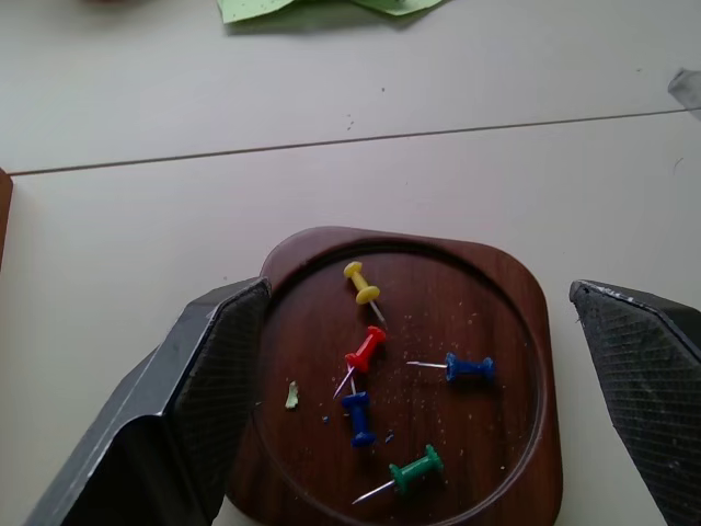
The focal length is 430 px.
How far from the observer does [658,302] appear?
68 millimetres

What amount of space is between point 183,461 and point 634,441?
74mm

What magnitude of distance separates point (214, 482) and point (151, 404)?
15 mm

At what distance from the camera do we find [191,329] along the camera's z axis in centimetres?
6.4

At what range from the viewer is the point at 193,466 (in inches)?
2.23

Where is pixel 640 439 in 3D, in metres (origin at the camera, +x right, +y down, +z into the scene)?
(0.050, 0.030, 0.072)

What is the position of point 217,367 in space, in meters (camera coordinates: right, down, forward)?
(-0.019, 0.015, 0.064)

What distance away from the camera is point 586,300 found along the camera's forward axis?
8.6 centimetres

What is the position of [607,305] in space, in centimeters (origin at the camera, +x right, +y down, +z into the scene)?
(4.8, 0.8, 7.7)

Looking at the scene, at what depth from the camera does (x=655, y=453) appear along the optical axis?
0.224 feet

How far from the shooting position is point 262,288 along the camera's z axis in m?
0.094

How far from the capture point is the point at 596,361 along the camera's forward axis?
3.47 inches

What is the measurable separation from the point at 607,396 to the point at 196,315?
3.07 inches

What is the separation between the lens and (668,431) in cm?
6.5

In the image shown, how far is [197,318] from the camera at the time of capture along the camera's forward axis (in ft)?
0.218
